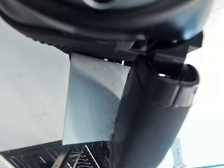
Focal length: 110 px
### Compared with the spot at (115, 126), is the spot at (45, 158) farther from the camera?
Yes

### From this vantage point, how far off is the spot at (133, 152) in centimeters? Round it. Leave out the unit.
7

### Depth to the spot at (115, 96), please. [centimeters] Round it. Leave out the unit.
9

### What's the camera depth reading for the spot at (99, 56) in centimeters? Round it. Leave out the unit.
8

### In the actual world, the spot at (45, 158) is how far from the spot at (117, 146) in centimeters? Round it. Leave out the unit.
57

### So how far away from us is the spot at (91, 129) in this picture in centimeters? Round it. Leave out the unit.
9

